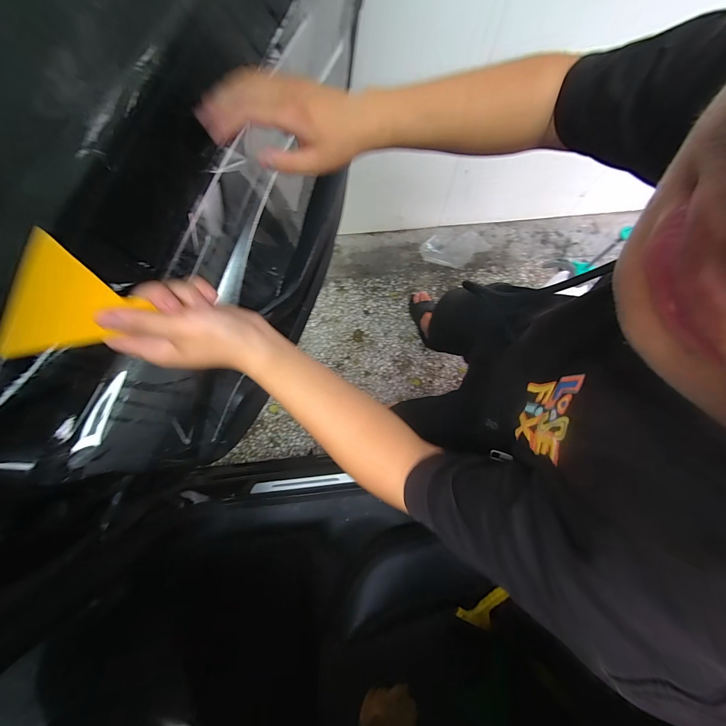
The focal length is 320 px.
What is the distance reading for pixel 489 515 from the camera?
0.266m

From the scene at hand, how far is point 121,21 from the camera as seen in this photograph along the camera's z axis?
2.438 feet

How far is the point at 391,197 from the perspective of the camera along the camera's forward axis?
1.197m

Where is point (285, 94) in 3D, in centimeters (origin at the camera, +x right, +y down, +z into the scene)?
(-6.7, -23.2, 27.5)

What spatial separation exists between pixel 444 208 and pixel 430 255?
0.628 feet

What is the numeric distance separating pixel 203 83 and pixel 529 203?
136.3 cm

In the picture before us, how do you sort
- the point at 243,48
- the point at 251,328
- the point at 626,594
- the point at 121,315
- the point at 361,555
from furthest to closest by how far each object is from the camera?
the point at 361,555 → the point at 243,48 → the point at 251,328 → the point at 121,315 → the point at 626,594

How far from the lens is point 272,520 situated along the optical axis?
82.6cm

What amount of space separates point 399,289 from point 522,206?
617 mm

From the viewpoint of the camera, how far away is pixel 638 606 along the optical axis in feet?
0.511

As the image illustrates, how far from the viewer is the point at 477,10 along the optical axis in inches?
30.00

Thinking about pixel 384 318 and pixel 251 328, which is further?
pixel 384 318

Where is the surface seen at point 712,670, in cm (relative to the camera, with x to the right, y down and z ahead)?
(15.0, 13.2, 13.6)

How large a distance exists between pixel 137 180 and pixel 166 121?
0.066 meters

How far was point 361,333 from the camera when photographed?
1.315 metres

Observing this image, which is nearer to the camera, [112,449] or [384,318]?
[112,449]

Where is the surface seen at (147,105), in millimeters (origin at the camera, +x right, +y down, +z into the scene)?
(-211, -252, 310)

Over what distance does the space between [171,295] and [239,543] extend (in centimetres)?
69.7

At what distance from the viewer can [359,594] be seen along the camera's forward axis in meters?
0.632

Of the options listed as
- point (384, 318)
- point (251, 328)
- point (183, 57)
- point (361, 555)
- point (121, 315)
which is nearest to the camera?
point (121, 315)

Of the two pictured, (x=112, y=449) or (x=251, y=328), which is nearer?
(x=251, y=328)

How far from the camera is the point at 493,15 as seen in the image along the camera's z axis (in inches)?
31.13

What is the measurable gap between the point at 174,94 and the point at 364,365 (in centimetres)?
103.0
